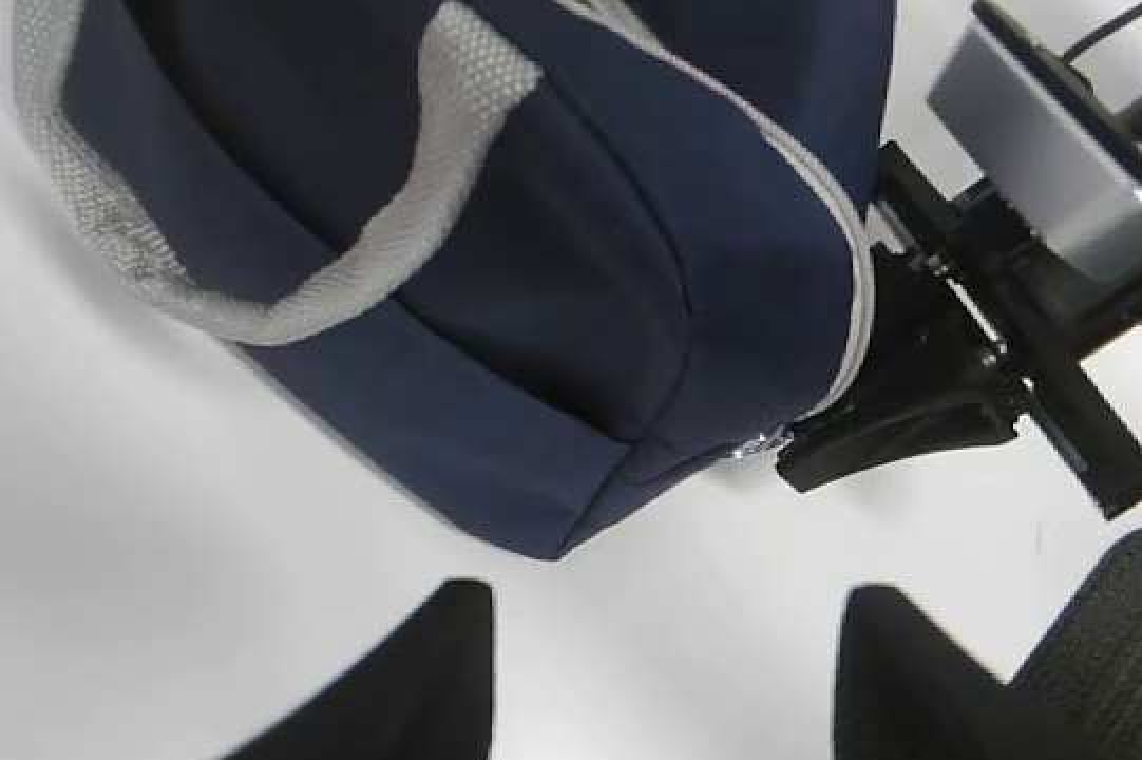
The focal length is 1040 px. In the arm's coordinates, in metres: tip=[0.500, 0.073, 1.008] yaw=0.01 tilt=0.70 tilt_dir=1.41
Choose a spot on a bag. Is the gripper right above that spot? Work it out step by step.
Bag: pixel (520, 218)
Spot straight below the gripper: (565, 751)
Offset right in the image: about -0.021 m
Offset up in the image: about 0.094 m
Image right, in the arm's axes = (cos(yaw), sin(yaw)) = (cos(0.01), sin(0.01)) = (1.000, 0.010)
Image up, in the arm's axes = (-sin(yaw), cos(yaw)) = (-0.010, 1.000)
Move = offset right * image right + offset up * image up = -0.021 * (1.000, 0.010) + 0.094 * (-0.010, 1.000) = (-0.022, 0.094) m
New position = tip + move = (0.500, 0.073) + (-0.022, 0.094) = (0.478, 0.167) m
Distance to move = sqrt((-0.022)^2 + 0.094^2) = 0.097 m
Lined up (within 0.02 m)? 0.097 >= 0.02, so no
